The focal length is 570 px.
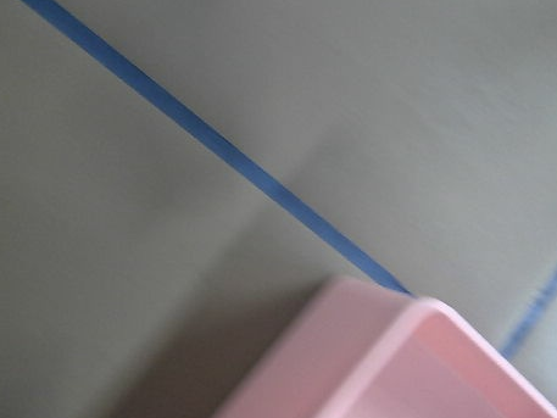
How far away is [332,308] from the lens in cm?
32.4

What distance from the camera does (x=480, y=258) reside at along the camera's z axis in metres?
0.391

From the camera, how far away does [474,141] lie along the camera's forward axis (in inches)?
14.91

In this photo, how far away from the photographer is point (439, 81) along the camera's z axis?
0.365m

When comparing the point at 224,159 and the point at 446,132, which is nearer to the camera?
the point at 224,159

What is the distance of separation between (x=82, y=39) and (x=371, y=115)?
0.169 metres

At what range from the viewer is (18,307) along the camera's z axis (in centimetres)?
30.0

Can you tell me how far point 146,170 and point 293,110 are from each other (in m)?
0.091

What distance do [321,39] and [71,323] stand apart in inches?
8.40

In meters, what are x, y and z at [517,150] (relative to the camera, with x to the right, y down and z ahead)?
(0.167, -0.041, 0.391)

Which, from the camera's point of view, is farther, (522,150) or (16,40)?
(522,150)

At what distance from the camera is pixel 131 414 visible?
32.2 cm

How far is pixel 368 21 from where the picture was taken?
1.132 feet

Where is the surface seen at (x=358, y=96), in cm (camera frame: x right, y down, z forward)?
(4.9, -6.9, 34.9)

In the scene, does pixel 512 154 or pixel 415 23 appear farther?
pixel 512 154

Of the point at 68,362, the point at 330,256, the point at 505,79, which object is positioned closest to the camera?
the point at 68,362

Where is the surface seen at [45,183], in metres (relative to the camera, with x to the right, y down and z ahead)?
(-0.120, -0.013, 0.298)

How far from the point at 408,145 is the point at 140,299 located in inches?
7.48

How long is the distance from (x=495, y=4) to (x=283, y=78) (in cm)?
15.6

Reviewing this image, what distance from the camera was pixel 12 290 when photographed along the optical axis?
11.75 inches

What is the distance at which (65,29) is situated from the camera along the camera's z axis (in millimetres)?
293

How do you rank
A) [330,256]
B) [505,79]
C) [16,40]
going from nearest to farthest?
[16,40], [330,256], [505,79]

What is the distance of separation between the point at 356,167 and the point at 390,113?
4.0 centimetres
